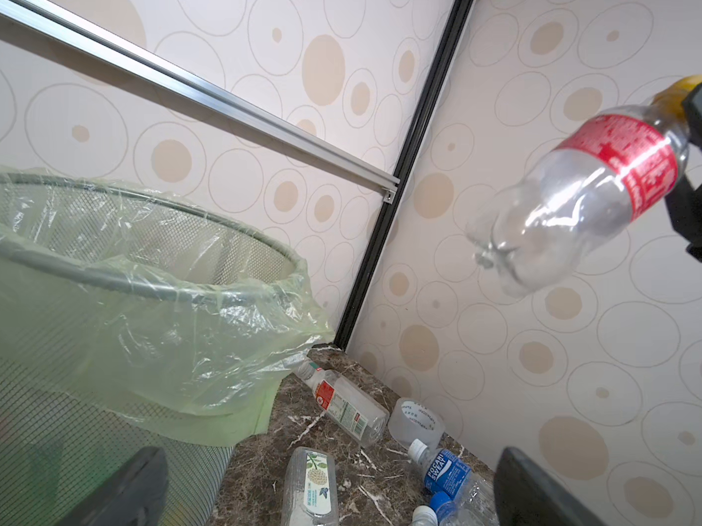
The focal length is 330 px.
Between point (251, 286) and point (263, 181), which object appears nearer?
point (251, 286)

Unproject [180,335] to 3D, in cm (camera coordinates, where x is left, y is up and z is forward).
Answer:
(9.3, -3.7, 17.4)

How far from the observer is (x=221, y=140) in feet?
1.737

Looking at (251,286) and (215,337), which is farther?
(251,286)

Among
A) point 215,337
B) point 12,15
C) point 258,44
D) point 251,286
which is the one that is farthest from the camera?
point 258,44

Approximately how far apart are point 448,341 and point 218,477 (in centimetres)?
60.0

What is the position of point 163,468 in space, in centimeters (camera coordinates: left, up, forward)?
(5.3, -5.4, 8.7)

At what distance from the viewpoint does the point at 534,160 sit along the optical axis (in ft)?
2.340

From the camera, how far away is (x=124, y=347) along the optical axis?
0.168 m

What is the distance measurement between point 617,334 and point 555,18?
23.13 inches

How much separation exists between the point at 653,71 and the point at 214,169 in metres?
0.761

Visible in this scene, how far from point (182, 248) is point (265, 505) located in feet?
1.027

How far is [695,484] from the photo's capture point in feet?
1.768

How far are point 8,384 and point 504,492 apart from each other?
26.2 cm

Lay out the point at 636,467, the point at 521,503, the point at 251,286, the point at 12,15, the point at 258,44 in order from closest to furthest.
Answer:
1. the point at 521,503
2. the point at 251,286
3. the point at 12,15
4. the point at 258,44
5. the point at 636,467

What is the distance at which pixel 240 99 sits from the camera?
49.4 cm

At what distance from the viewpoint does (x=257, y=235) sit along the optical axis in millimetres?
397

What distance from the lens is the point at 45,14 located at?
0.322 meters

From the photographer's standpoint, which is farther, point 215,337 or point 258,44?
point 258,44

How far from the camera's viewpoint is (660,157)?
7.99 inches

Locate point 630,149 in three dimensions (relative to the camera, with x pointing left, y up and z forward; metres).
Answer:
(-0.157, 0.059, 0.201)

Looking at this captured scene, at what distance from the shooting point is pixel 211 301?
18.3 cm

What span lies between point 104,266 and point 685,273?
2.536 feet
